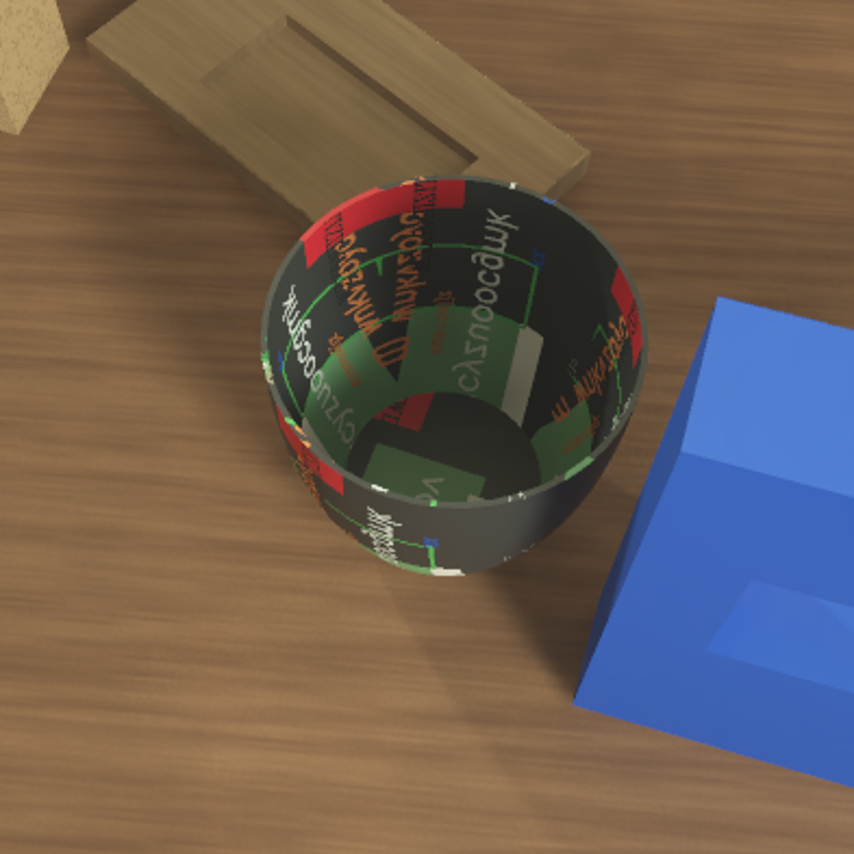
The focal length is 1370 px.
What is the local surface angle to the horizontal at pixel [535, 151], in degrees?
0
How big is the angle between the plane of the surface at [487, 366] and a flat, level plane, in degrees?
70
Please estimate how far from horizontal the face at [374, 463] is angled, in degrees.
0
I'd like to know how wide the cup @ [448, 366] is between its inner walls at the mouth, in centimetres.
6.4
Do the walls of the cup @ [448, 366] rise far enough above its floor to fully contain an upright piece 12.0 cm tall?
No
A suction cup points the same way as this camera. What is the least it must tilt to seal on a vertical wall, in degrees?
63
